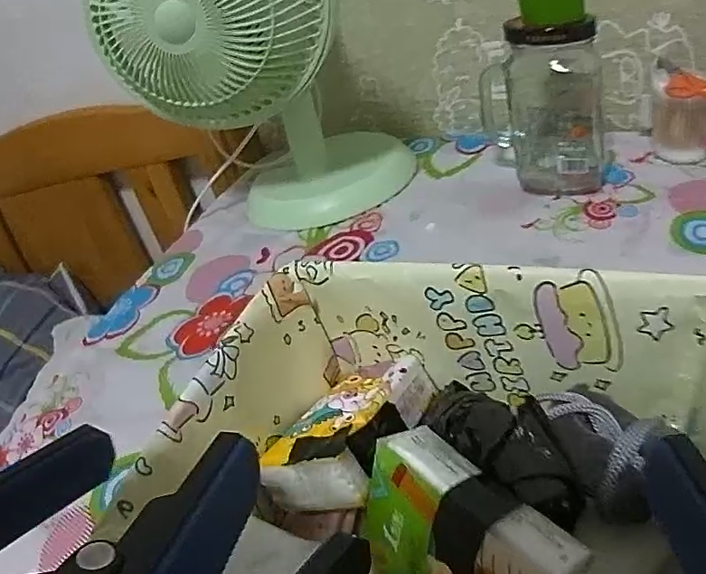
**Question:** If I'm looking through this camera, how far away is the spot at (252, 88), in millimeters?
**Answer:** around 401 mm

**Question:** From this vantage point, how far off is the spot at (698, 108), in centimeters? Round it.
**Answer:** around 39 cm

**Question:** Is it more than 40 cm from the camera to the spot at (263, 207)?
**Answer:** yep

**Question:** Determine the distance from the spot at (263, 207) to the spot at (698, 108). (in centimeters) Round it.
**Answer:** around 40 cm

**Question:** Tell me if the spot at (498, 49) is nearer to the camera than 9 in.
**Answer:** nope

